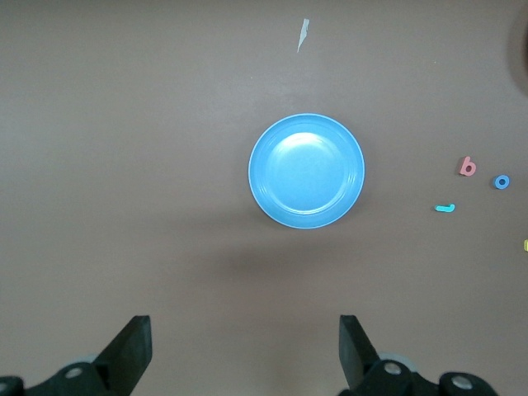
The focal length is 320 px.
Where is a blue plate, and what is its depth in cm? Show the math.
Position in the image: (307, 164)
Edges: (248, 171), (364, 171)
Span in the image = 364 - 248 = 116 px
Actual span ≈ 19.7 cm
Distance = focal length * actual span / span in the image = 320 * 19.7 / 116 = 54.3 cm
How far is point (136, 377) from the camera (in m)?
0.13
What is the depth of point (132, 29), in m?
0.54
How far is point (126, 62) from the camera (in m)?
0.54
